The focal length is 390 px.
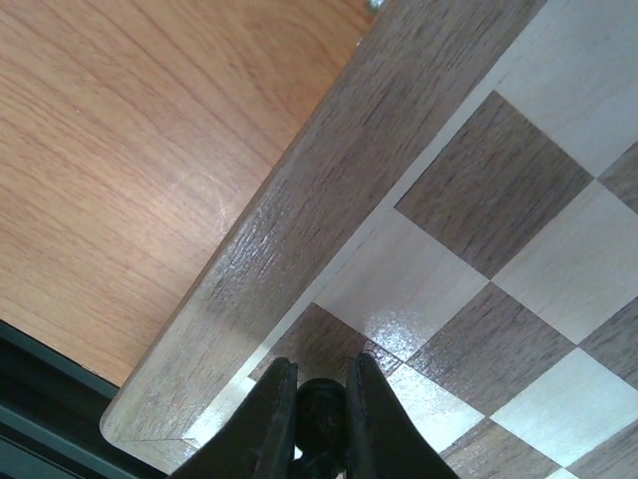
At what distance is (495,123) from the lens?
0.079 meters

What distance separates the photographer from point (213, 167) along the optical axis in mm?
111

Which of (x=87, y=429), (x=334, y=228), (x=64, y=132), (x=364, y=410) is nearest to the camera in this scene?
(x=364, y=410)

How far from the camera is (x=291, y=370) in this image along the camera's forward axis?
0.269 feet

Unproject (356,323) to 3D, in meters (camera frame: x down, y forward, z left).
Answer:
(0.021, 0.099, -0.009)

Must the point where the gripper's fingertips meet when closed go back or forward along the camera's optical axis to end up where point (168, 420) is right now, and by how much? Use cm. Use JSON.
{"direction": "forward", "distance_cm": 2.0}

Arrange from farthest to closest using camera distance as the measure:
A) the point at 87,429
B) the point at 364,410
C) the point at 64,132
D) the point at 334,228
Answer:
the point at 87,429
the point at 64,132
the point at 334,228
the point at 364,410

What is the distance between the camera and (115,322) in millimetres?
134

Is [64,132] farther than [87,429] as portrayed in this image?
No

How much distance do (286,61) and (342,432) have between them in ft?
0.296

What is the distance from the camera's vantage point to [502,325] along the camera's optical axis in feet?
0.315

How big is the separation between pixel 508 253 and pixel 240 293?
6.5cm

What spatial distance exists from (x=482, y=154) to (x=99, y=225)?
4.34 inches

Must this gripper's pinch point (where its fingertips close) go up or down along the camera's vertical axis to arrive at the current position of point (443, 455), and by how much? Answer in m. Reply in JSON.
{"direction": "down", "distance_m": 0.030}

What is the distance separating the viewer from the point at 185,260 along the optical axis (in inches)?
4.84

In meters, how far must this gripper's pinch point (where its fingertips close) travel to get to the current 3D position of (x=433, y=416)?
0.037

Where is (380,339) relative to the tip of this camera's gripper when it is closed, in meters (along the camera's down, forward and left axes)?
(-0.008, 0.005, -0.015)

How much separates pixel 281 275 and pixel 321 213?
0.062 ft

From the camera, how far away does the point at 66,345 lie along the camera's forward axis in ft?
0.454

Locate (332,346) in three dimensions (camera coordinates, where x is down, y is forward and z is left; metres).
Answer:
(0.028, 0.102, -0.003)

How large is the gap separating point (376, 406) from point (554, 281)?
5.5 centimetres

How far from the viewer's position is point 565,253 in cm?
8.8

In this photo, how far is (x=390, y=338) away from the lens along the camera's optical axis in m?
0.100

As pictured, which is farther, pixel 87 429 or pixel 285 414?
pixel 87 429

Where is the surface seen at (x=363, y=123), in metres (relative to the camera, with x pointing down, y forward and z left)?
(-0.024, 0.081, -0.009)

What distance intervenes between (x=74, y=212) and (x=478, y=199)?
0.115 metres

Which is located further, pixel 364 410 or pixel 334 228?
pixel 334 228
